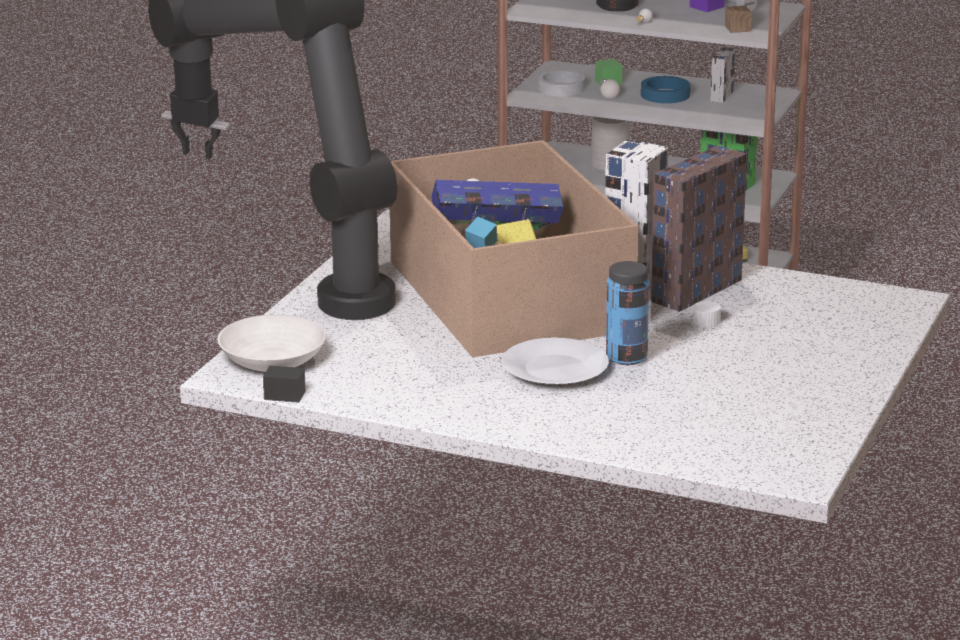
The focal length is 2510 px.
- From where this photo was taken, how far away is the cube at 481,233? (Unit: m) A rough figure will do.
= 3.7
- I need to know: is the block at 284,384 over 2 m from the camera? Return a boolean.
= true
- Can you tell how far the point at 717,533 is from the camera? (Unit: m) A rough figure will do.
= 4.5
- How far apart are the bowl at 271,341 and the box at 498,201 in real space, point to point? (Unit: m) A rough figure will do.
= 0.4
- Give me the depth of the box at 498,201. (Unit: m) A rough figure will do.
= 3.8
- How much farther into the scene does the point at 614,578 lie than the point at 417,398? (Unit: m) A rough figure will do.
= 0.8
